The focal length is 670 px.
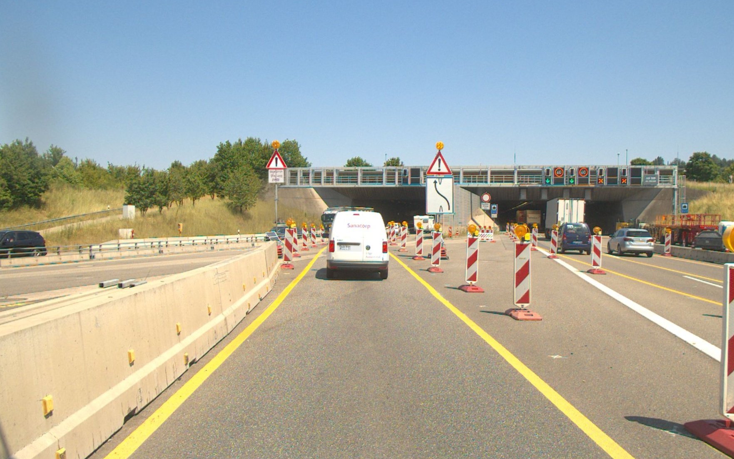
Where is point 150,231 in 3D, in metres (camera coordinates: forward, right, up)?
(71.35, -22.80, -0.18)

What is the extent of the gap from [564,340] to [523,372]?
2306mm

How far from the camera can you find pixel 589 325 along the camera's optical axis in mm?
10830

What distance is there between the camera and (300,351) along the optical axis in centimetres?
823

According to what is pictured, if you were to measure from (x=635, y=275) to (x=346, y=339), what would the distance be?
640 inches

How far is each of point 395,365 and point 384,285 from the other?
32.0 ft

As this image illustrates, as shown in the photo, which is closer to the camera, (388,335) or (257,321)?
(388,335)

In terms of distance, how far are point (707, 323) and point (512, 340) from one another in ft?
13.9

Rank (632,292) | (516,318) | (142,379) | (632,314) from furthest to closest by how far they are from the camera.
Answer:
1. (632,292)
2. (632,314)
3. (516,318)
4. (142,379)

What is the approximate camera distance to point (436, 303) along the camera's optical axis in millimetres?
13307

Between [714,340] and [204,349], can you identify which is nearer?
[204,349]

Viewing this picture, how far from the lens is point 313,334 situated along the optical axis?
9.56 metres

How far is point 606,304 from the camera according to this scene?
1360cm

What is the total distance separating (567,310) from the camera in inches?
493

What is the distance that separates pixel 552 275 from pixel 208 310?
1539 cm

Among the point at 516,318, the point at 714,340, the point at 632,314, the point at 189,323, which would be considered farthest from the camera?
the point at 632,314

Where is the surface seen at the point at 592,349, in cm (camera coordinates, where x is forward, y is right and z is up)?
(845, 285, -145)

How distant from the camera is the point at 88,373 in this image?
458 centimetres

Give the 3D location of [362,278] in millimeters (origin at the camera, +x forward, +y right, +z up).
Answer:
(19106, -123, -1327)

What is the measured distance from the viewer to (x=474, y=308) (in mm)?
12627

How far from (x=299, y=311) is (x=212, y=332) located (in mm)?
3923

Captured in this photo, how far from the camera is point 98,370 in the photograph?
4.82 meters

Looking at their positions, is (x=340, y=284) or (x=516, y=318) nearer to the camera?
(x=516, y=318)
